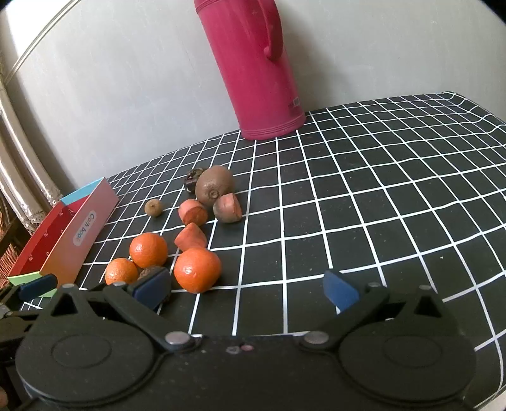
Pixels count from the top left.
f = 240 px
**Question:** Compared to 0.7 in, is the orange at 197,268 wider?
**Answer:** yes

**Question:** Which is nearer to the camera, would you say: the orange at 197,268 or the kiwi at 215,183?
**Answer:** the orange

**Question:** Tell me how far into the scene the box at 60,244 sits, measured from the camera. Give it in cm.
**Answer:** approximately 25.8 cm

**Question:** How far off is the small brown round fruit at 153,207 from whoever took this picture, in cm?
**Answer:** approximately 31.6 cm

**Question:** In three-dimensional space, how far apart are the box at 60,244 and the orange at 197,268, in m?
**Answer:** approximately 0.244 m

